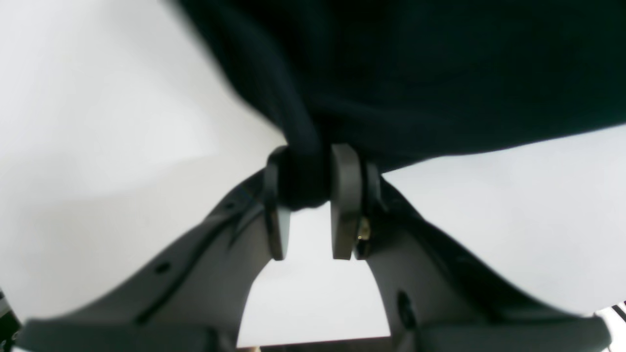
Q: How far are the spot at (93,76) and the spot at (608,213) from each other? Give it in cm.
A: About 32.7 centimetres
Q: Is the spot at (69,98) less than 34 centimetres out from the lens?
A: Yes
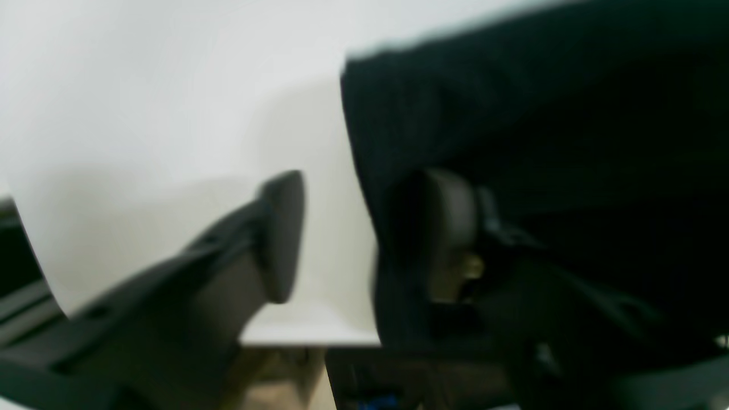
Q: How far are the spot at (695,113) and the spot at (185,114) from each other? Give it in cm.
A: About 26.2 centimetres
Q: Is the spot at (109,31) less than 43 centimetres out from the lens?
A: Yes
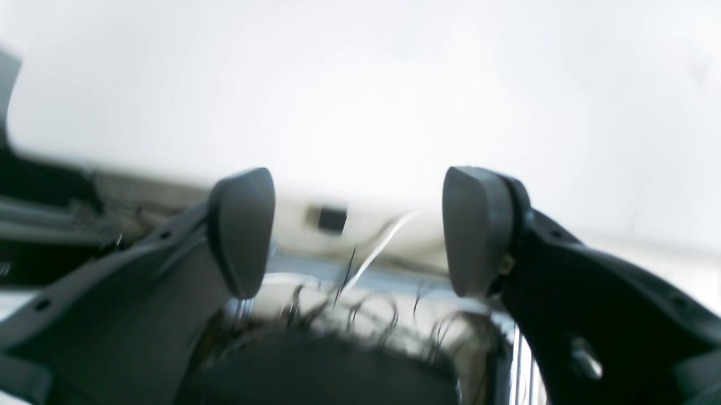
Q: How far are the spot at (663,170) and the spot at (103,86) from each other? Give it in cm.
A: About 42.5 centimetres
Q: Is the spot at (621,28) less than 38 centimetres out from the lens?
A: Yes
